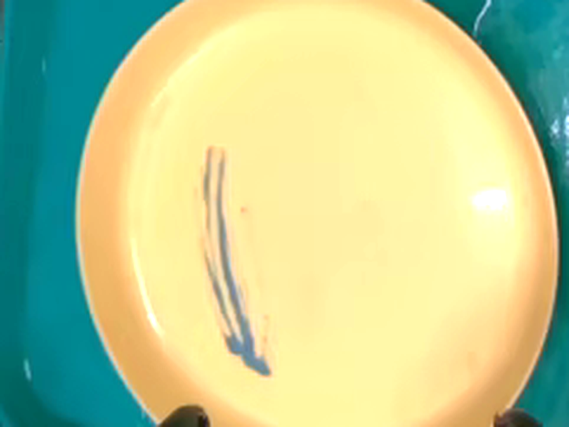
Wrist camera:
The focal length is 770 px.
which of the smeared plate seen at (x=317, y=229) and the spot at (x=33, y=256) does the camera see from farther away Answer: The spot at (x=33, y=256).
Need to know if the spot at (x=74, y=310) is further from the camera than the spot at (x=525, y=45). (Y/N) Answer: Y.
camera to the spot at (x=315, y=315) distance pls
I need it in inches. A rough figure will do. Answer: 11 in.
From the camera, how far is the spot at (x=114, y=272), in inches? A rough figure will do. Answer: 12 in.
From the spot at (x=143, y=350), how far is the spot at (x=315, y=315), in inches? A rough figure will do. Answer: 3 in.
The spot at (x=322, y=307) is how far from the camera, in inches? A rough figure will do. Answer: 11 in.
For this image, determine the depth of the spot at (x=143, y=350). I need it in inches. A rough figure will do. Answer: 12 in.
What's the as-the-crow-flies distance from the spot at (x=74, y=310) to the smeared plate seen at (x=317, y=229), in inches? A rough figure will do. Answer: 5 in.
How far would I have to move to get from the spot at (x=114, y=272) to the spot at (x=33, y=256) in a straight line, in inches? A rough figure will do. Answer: 2 in.
